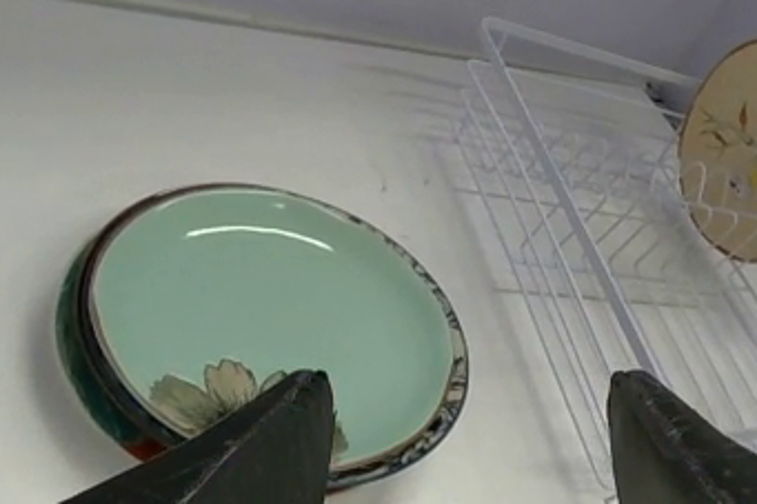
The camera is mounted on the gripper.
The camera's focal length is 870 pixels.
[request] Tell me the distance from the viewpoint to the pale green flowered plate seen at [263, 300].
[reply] approximately 50.2 cm
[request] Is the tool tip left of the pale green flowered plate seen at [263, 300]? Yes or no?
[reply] no
